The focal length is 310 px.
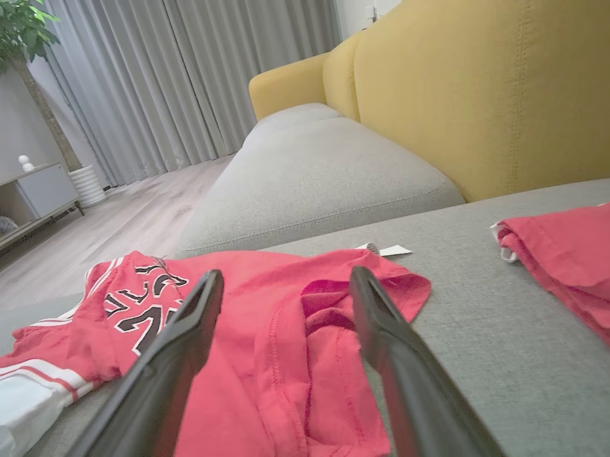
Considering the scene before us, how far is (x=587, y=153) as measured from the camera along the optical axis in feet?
1.520

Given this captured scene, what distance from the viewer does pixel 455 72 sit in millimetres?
564

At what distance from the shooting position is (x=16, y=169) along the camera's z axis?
247.8 centimetres

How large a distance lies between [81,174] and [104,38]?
1411 mm

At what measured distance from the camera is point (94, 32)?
3.044 m

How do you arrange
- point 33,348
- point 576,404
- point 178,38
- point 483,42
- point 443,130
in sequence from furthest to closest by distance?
1. point 178,38
2. point 443,130
3. point 483,42
4. point 33,348
5. point 576,404

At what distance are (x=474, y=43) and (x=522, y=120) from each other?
139 mm

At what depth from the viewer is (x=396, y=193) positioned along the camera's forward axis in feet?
1.822

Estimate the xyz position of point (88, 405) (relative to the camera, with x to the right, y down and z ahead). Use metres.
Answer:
(-0.160, 0.131, 0.209)

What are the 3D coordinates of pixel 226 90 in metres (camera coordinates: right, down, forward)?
(-0.825, -1.441, 3.353)

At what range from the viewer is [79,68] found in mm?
3152

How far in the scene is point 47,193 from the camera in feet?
7.587

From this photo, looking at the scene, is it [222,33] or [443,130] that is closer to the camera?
[443,130]

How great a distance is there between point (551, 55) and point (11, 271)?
260.0 centimetres

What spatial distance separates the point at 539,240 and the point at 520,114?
1.041 ft

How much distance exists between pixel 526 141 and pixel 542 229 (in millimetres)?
305

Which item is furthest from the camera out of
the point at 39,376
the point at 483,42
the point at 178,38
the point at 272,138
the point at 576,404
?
the point at 178,38

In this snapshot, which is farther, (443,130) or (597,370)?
(443,130)

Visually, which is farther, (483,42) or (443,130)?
(443,130)

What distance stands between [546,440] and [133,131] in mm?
4026

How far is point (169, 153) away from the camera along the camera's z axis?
11.661 ft

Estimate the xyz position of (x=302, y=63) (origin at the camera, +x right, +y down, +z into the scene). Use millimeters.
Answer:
(-27, -1287, 2566)

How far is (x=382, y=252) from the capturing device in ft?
1.018
